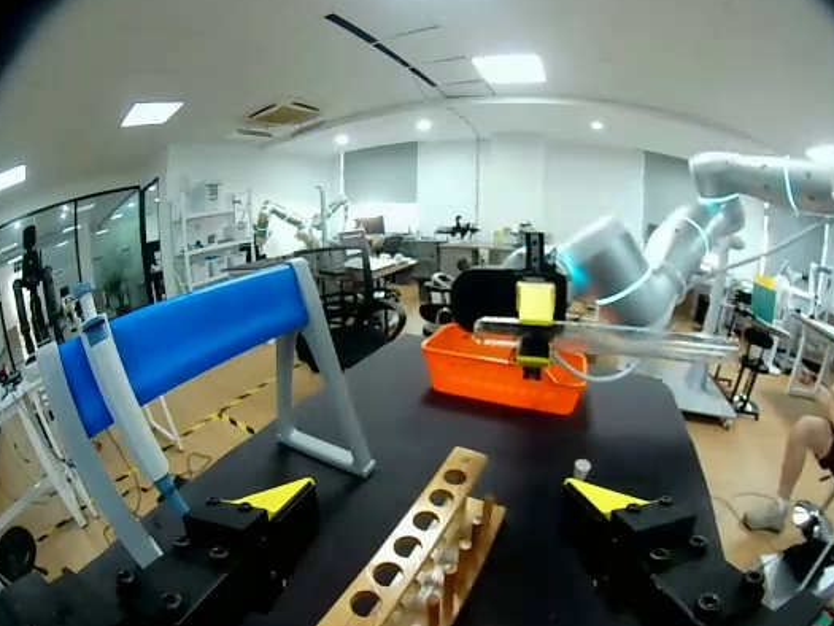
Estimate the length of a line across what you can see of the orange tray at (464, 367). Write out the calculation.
Actual size ≈ 28.3 cm
Edge pixels: (423, 348), (573, 408)
Apparent size = √((573 - 423)² + (408 - 348)²) = 162 px
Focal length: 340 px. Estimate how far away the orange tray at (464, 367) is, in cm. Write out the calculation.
Distance from the camera = focal length · actual size / apparent size = 340 · 28.3 / 162 = 59.4 cm
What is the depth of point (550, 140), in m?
4.085
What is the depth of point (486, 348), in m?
0.700
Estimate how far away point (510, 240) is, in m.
3.926
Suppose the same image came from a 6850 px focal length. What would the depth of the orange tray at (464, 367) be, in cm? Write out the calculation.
Distance from the camera = focal length · actual size / apparent size = 6850 · 28.3 / 162 = 1196.6 cm
